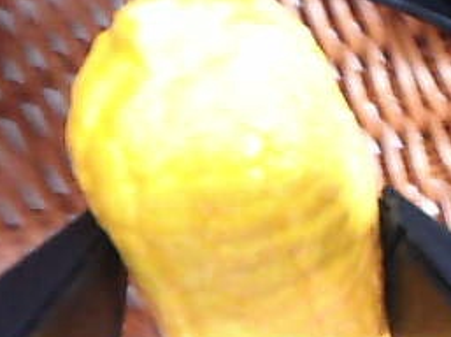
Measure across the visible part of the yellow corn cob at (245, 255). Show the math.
Real span ≈ 5.0 cm
Edge pixels: (151, 305), (381, 183)
Apparent span = sqrt((381 - 151)^2 + (305 - 183)^2) = 260 px
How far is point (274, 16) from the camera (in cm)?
14.8
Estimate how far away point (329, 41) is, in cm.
21.4
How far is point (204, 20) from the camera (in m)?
0.142
